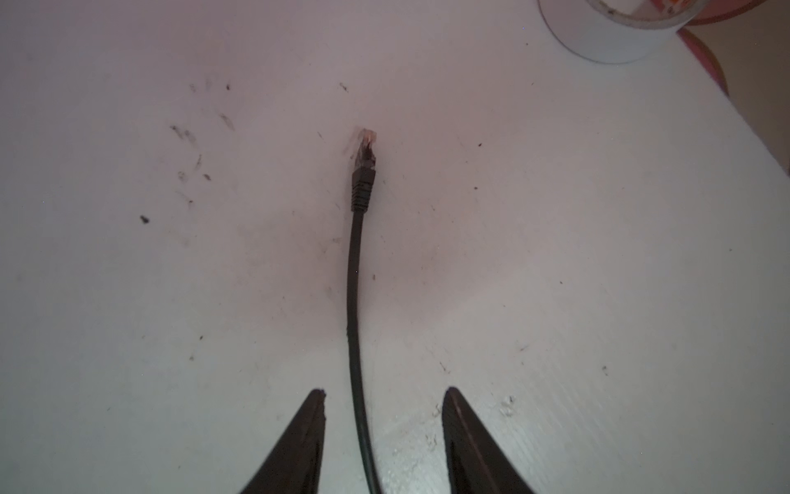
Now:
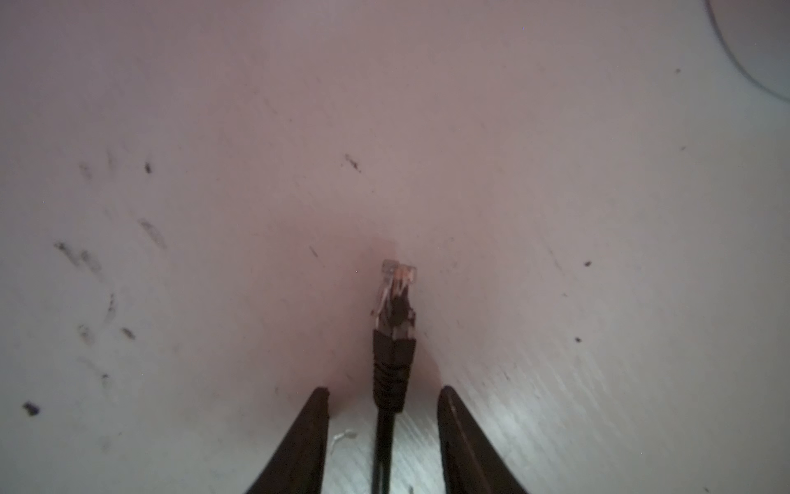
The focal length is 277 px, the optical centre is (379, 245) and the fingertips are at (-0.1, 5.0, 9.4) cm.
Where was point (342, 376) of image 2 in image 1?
[333, 205]
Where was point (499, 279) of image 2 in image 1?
[428, 152]
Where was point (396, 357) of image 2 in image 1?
[363, 176]
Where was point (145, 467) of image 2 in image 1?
[209, 256]
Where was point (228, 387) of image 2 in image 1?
[264, 210]
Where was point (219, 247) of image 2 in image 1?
[265, 130]
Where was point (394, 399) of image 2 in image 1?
[362, 200]
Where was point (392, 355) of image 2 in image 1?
[361, 175]
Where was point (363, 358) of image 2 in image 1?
[346, 192]
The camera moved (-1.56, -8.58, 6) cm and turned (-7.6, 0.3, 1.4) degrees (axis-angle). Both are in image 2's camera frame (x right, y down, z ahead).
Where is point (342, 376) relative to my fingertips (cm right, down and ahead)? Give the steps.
Match in image 1: (333, 205)
Lens distortion: small
With the camera's turn undone = (333, 205) rotated by (7.6, -0.3, -1.4) degrees = (329, 168)
Disparity in y = 168 - 376 = -208 px
Pixels from centre = 168 - 245 = -77 px
Depth = (focal length * move down - pixels from centre * move ahead) / disparity = (277 * (-8.58) - (-77) * 6) / (-208) = (-2376.66 - (-462)) / (-208) = -1914.66 / (-208) = 9.2 cm
Right of the camera ≈ -1.2 cm
Down from the camera ≈ 4.1 cm
Offset = (right, down, depth) - fingertips = (-1.2, 4.1, 9.2) - (-0.1, 5.0, 9.4) = (-1.1, -0.9, -0.2) cm
Between the fingers? yes
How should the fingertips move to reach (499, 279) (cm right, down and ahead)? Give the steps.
Match in image 1: (428, 152)
Lens distortion: small
With the camera's turn undone = (428, 152) rotated by (7.6, -0.3, -1.4) degrees = (426, 108)
Disparity in y = 108 - 279 = -171 px
Pixels from centre = 108 - 245 = -137 px
Depth = (focal length * move down - pixels from centre * move ahead) / disparity = (277 * (-8.58) - (-137) * 6) / (-171) = (-2376.66 - (-822)) / (-171) = -1554.66 / (-171) = 9.1 cm
Right of the camera = (x - centre x) * depth / focal length = (499 - 379) * 9.1 / 277 = 3.9 cm
Down from the camera = (y - centre y) * depth / focal length = (279 - 245) * 9.1 / 277 = 1.1 cm
Offset = (right, down, depth) - fingertips = (3.9, 1.1, 9.1) - (-0.1, 5.0, 9.4) = (4.0, -3.9, -0.3) cm
Between the fingers? no
